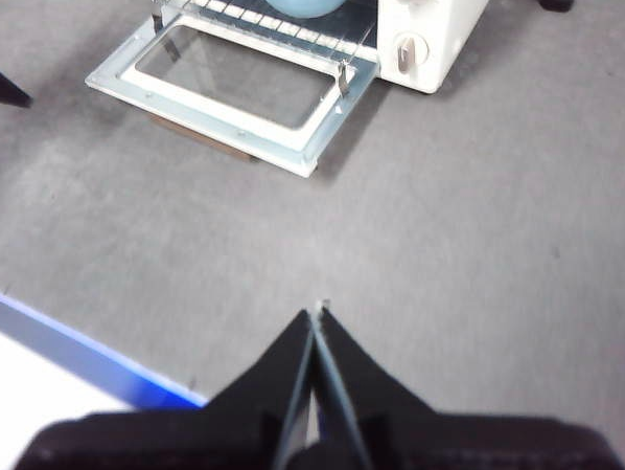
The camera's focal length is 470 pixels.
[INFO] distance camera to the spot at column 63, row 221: 0.499 m
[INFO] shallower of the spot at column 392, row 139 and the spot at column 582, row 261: the spot at column 582, row 261
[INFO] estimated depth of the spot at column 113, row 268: 0.468 m
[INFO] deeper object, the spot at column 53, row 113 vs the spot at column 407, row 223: the spot at column 53, row 113
